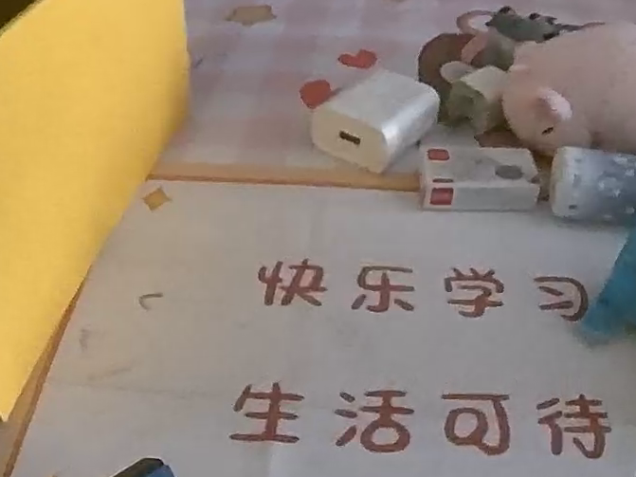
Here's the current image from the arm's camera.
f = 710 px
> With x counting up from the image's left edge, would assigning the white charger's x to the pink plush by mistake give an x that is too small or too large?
too small
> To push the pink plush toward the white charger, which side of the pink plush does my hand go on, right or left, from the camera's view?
right
